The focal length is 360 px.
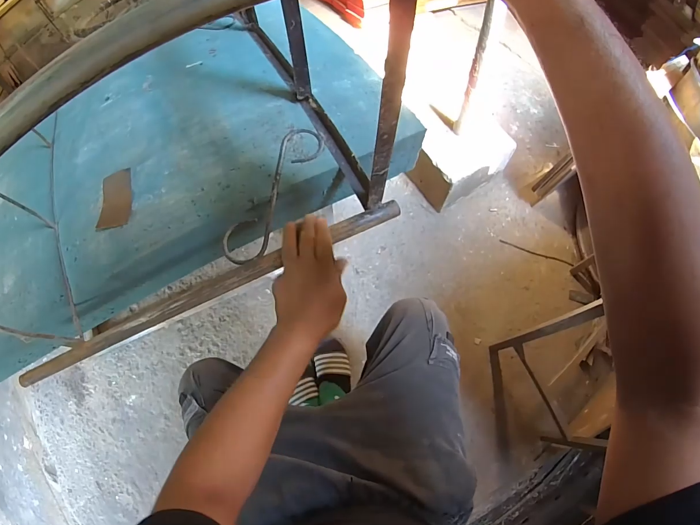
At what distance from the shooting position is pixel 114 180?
52.6 cm

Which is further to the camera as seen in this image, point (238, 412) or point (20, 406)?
point (20, 406)

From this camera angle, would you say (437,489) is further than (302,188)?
No

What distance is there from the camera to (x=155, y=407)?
3.220ft

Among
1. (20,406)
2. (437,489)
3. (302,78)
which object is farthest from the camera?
(20,406)

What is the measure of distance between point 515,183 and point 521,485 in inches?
41.36

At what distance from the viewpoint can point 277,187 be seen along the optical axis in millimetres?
543

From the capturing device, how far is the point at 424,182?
1.198 meters

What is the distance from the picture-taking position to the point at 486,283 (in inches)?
44.66

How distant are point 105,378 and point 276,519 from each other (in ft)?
3.278

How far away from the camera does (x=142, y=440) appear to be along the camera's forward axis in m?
0.936

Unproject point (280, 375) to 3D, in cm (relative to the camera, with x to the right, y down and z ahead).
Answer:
(-7.8, 13.0, 38.9)

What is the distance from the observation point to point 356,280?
114.5cm

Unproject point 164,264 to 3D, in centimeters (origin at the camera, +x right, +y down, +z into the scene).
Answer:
(-30.4, -0.1, 53.0)

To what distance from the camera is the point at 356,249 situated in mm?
1163

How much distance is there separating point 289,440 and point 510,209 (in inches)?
43.93

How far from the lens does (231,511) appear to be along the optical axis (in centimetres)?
27.7

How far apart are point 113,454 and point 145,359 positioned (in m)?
0.391

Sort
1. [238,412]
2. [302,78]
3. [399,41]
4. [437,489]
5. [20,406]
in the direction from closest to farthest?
1. [399,41]
2. [238,412]
3. [437,489]
4. [302,78]
5. [20,406]

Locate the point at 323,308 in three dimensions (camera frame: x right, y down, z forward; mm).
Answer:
(-32, 57, 439)

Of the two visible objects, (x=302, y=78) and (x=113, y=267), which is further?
(x=302, y=78)

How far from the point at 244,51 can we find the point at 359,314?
81.7cm

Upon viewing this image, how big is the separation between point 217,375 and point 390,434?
0.336 metres
